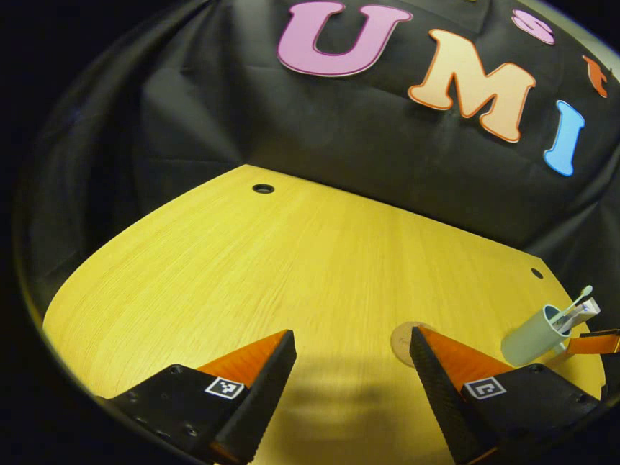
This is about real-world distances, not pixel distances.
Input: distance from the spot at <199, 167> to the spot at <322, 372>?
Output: about 65.0 cm
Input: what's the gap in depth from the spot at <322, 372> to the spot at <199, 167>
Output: about 40.9 cm
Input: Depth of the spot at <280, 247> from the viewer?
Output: about 36.7 cm
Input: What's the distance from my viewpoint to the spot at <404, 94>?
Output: about 43.1 cm
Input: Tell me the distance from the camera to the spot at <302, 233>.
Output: about 41.6 cm
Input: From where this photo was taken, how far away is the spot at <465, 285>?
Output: about 36.5 cm
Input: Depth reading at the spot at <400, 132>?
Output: about 49.5 cm
